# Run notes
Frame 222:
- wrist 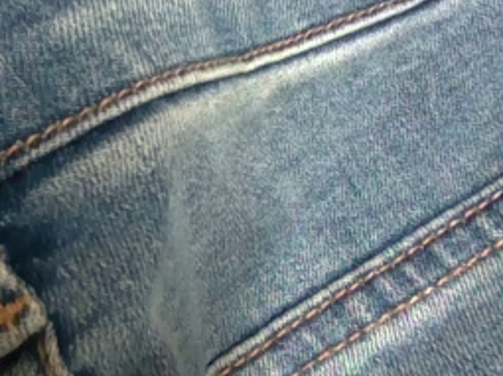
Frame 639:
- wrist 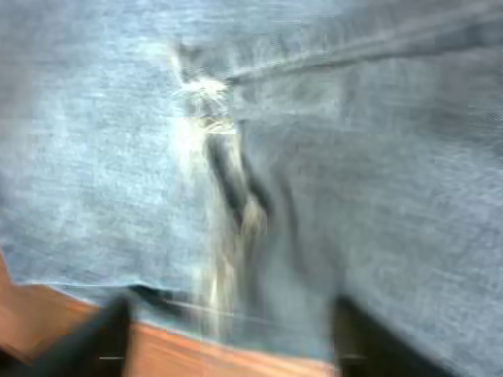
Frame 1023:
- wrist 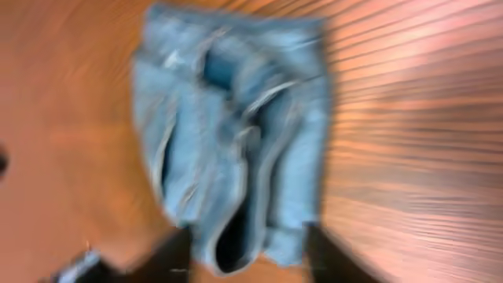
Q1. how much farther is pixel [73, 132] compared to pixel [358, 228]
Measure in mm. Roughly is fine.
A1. 398 millimetres.

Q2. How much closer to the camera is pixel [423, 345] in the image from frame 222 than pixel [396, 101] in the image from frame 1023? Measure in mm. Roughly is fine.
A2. 60 millimetres.

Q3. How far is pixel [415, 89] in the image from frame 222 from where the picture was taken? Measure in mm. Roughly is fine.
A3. 145 millimetres.

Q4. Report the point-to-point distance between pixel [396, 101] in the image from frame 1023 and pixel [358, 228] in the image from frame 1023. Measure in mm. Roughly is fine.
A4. 121 millimetres.

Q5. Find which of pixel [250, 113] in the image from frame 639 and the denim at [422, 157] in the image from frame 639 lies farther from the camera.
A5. Pixel [250, 113] in the image from frame 639.

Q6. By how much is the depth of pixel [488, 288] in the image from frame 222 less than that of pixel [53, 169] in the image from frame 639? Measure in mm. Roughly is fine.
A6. 108 millimetres.

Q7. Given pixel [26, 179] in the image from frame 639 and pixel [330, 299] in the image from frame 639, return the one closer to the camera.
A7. Pixel [330, 299] in the image from frame 639.

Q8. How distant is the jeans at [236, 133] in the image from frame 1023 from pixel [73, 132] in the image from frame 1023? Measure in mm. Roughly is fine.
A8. 602 millimetres.

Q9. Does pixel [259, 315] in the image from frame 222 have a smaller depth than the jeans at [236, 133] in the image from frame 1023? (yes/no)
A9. Yes.

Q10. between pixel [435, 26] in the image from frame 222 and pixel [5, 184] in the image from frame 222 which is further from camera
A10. Pixel [435, 26] in the image from frame 222.

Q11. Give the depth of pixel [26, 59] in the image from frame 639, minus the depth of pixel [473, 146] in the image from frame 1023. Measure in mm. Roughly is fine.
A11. 52 millimetres.

